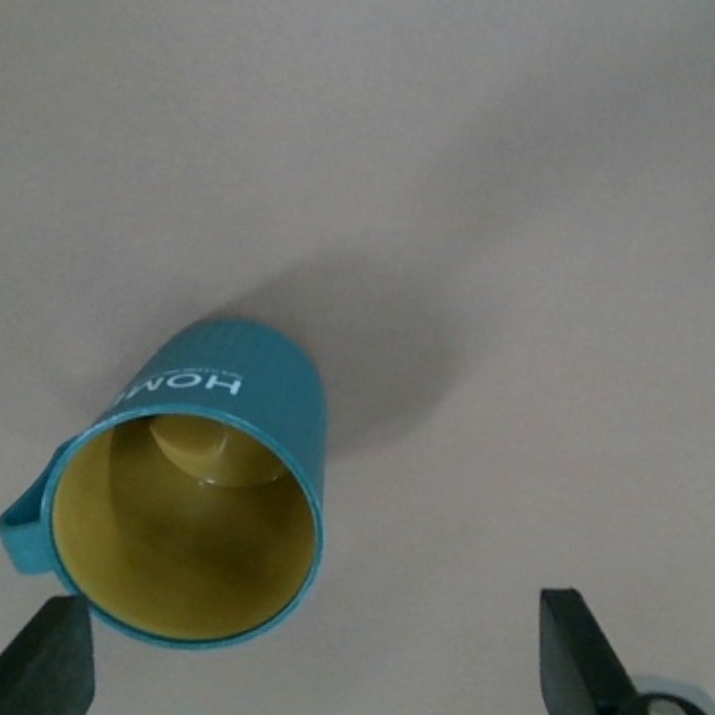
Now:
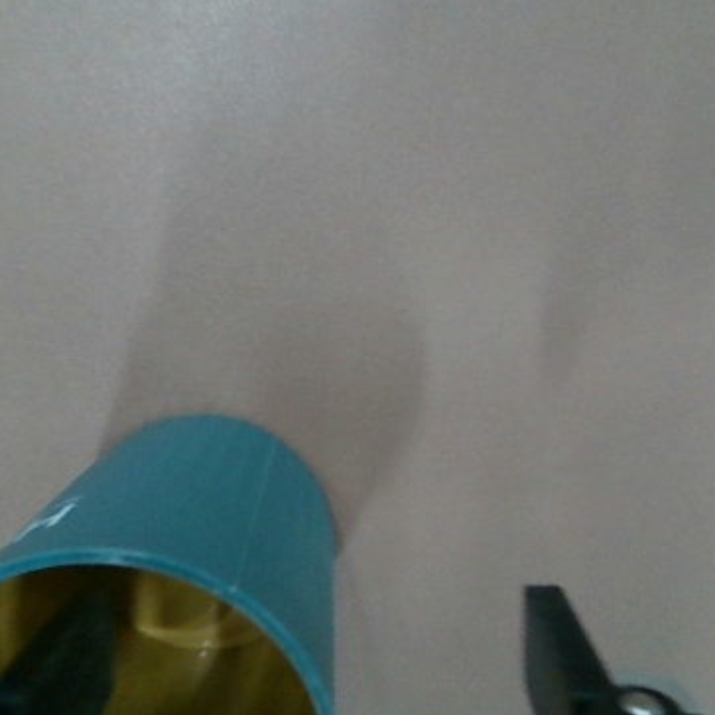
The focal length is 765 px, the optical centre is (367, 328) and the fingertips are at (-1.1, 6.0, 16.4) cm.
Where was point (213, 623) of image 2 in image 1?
[223, 463]
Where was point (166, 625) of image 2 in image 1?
[178, 446]
